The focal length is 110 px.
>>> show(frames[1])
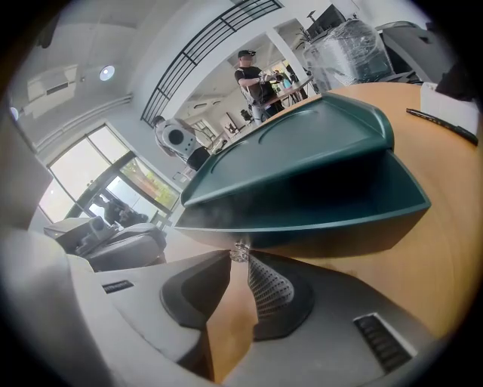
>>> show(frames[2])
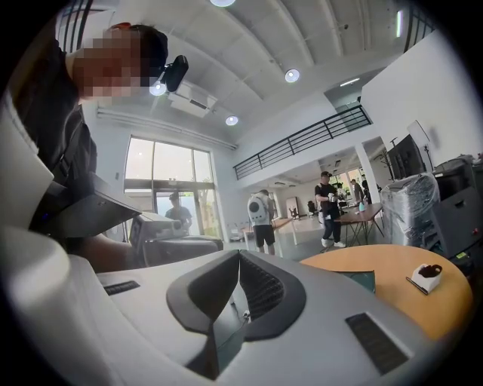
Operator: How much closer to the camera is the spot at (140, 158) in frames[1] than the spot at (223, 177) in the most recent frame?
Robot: 2.18 meters
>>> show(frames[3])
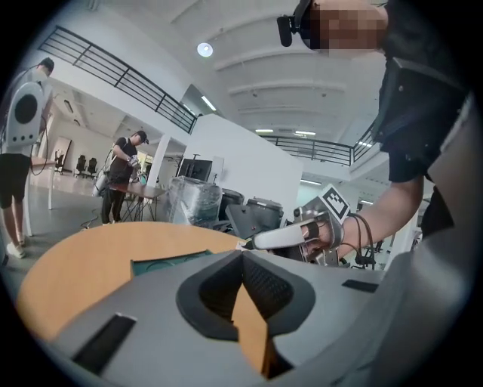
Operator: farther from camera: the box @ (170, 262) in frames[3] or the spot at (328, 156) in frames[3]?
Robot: The spot at (328, 156) in frames[3]
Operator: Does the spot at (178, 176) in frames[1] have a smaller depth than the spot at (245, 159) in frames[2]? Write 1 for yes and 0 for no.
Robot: 1
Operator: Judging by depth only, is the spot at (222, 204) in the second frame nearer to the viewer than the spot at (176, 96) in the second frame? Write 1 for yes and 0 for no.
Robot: 0
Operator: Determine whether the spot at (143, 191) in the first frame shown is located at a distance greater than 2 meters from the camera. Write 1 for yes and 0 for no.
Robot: 1
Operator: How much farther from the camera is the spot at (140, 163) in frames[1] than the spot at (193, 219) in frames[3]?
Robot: 2.43 meters
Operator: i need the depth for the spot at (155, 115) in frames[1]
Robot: 3.63 meters
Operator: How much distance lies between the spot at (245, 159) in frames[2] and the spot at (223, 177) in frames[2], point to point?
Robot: 1.55 meters
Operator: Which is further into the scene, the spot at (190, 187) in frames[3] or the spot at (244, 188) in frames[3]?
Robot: The spot at (244, 188) in frames[3]
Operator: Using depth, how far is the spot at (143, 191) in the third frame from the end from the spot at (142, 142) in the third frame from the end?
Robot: 2.04 meters
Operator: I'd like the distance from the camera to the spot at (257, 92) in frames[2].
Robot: 4.06 meters
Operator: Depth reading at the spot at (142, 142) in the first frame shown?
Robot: 3.64 meters
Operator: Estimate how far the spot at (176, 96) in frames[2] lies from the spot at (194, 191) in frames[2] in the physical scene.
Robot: 3.88 meters
